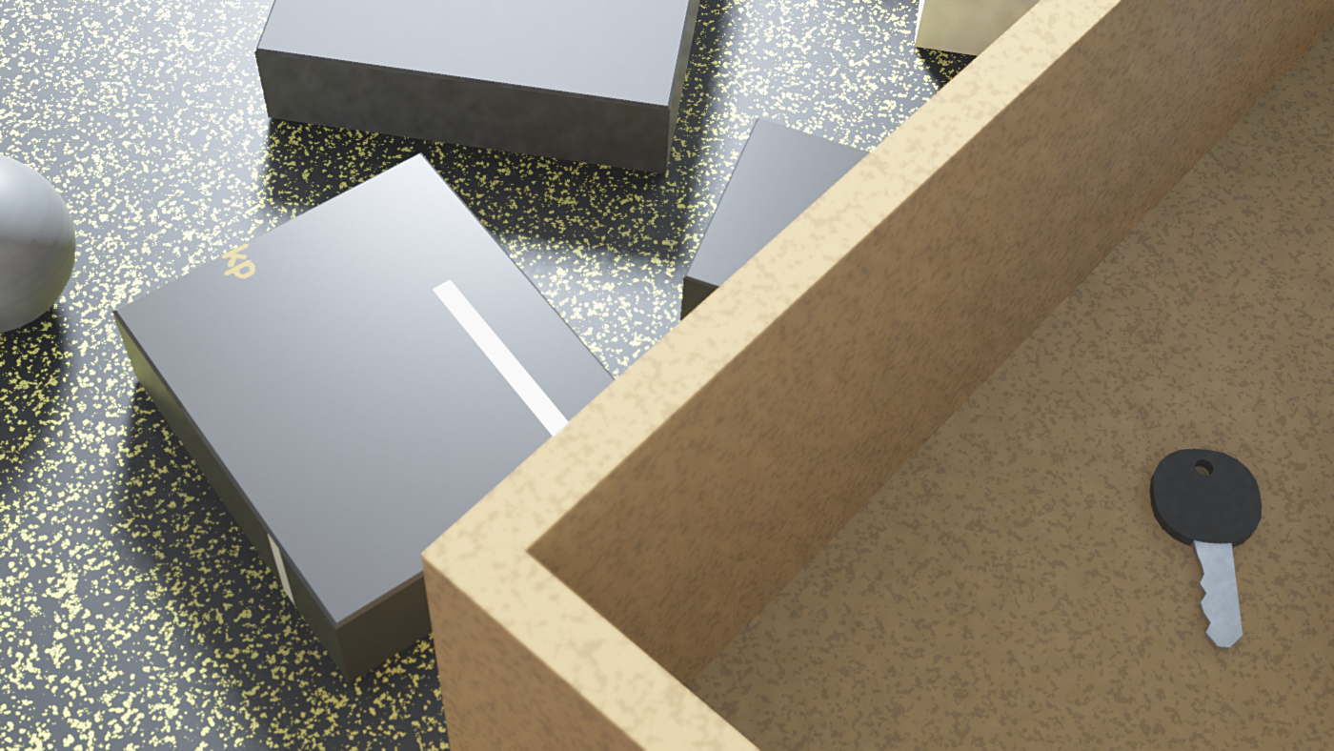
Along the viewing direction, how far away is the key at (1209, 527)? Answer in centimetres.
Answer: 38.7 cm
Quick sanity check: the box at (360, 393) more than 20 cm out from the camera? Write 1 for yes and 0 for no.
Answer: 1
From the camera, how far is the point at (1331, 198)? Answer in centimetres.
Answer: 44.3 cm
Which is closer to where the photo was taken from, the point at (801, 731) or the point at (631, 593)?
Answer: the point at (631, 593)
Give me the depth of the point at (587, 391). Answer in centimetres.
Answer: 37.5 cm
